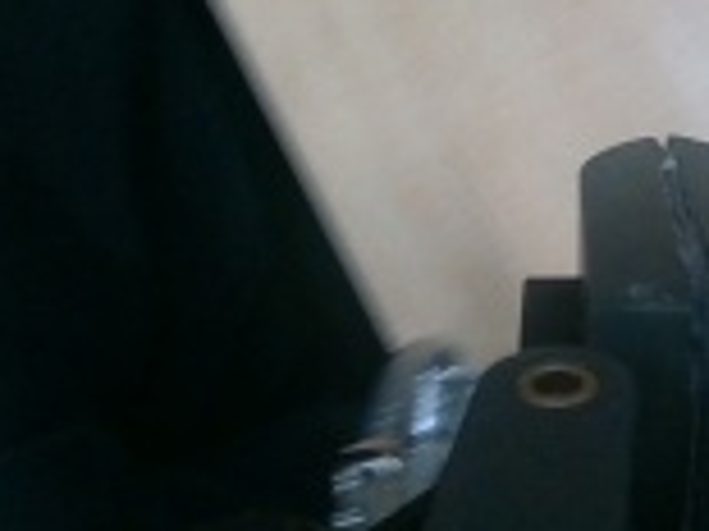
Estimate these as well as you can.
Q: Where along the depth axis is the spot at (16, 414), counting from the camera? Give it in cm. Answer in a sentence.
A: The spot at (16, 414) lies at roughly 19.2 cm from the camera.
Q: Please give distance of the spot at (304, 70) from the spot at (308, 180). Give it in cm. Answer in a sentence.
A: The spot at (308, 180) lies at a distance from the spot at (304, 70) of about 2.0 cm.
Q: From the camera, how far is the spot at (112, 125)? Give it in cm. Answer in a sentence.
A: Along the camera's viewing axis, the spot at (112, 125) is 20.8 cm out.
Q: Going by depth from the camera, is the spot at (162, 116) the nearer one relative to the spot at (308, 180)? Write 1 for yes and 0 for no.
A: 0
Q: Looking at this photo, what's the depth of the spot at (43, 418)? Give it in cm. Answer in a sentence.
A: The spot at (43, 418) is at a depth of 19.1 cm.
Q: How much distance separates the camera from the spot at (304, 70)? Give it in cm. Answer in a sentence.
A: The spot at (304, 70) lies at roughly 18.0 cm from the camera.
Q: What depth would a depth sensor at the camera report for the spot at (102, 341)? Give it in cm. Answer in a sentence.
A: The spot at (102, 341) has a depth from the camera of 19.5 cm.
